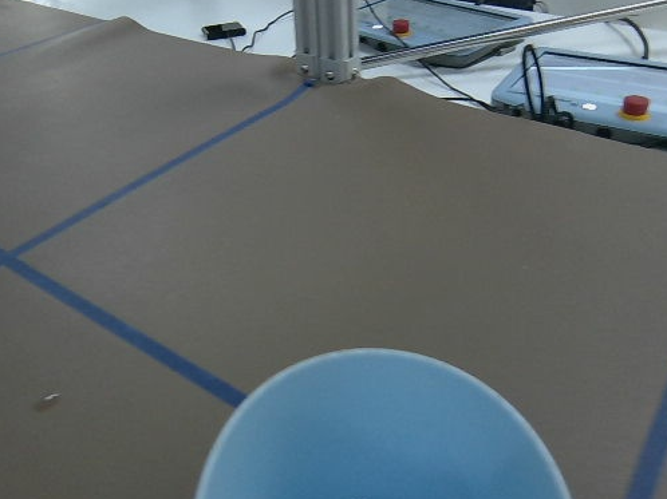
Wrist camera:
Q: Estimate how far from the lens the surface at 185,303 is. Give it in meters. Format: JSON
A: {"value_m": 0.377}
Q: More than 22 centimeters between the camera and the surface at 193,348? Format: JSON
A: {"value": true}
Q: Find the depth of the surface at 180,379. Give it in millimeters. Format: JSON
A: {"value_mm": 327}
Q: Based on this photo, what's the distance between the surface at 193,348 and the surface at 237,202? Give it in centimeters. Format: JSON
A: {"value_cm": 15.4}
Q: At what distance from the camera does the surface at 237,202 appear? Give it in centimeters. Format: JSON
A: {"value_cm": 46.9}
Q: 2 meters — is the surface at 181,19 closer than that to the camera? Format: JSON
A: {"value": true}
